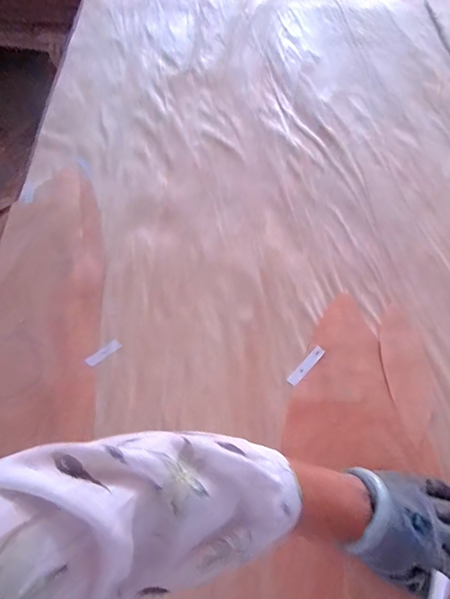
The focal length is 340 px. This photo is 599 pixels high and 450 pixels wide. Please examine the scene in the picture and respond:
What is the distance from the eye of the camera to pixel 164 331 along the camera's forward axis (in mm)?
452

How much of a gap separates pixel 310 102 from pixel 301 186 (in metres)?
0.245

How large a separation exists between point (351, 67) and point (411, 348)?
681 mm

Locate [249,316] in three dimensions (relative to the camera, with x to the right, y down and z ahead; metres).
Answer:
(0.034, 0.024, 0.468)

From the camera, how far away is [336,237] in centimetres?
54.5

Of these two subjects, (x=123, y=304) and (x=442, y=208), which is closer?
(x=123, y=304)

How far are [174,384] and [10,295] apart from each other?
0.849 ft

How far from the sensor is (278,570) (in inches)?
12.93

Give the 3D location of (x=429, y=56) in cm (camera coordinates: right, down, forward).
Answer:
(49.3, -58.5, 81.7)

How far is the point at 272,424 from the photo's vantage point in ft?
1.328

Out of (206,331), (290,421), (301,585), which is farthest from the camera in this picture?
(206,331)

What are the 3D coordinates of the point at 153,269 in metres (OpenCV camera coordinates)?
(-0.104, -0.044, 0.495)

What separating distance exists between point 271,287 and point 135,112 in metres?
0.457

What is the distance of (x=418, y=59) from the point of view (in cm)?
80.9

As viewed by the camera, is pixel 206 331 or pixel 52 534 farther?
pixel 206 331

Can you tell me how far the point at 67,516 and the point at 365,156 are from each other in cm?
69.7

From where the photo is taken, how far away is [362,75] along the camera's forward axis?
0.768 m

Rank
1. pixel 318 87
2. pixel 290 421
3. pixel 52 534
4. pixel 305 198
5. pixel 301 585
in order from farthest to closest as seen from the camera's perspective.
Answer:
pixel 318 87
pixel 305 198
pixel 290 421
pixel 301 585
pixel 52 534

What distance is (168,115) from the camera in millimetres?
653

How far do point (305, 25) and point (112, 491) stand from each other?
1.073 metres

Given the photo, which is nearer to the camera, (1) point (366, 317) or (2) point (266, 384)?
(2) point (266, 384)

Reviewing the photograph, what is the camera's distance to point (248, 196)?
573 millimetres

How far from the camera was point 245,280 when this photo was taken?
1.616 ft
